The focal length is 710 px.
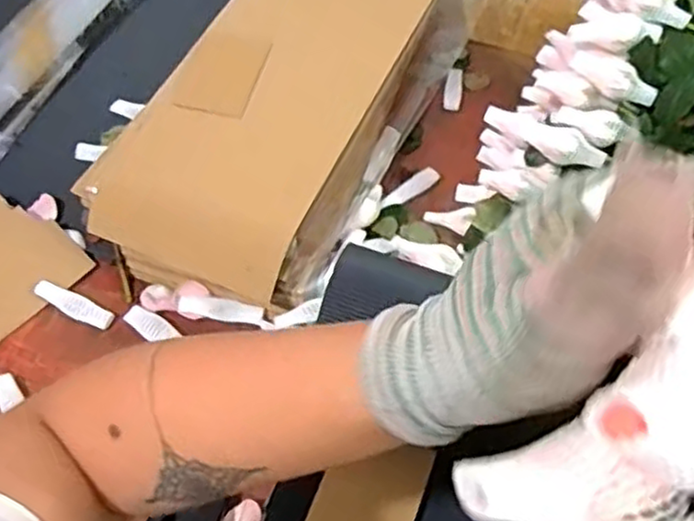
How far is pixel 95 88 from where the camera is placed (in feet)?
3.01

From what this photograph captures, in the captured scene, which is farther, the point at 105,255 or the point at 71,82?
the point at 71,82

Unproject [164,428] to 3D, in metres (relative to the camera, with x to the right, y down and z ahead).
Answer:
(-0.076, 0.070, 0.288)

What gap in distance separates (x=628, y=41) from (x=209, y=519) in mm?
602

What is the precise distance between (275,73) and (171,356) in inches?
23.66

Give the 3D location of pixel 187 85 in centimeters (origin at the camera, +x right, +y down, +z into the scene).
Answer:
(-18.4, -20.1, 80.8)

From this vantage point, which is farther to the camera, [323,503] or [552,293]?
[323,503]

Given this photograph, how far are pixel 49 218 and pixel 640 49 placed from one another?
0.65 metres

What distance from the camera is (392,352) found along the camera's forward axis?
0.796 ft

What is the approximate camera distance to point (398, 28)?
0.90 meters

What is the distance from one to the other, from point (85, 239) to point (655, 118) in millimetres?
610

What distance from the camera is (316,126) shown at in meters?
0.81

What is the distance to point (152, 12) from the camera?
1.04 metres

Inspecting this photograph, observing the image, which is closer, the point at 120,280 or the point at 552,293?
the point at 552,293

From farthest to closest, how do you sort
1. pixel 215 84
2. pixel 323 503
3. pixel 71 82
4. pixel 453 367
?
pixel 71 82 > pixel 215 84 > pixel 323 503 > pixel 453 367

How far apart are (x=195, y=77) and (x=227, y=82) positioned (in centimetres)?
3.8

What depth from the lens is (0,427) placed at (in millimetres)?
307

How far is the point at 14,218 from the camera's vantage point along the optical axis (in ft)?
2.54

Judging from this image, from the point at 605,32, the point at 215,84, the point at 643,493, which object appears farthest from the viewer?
the point at 215,84

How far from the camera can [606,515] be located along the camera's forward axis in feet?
0.61

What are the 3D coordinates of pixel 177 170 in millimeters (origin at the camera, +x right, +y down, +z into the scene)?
(-184, -98, 757)

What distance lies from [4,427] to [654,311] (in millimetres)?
269

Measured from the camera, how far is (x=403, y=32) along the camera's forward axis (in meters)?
0.89
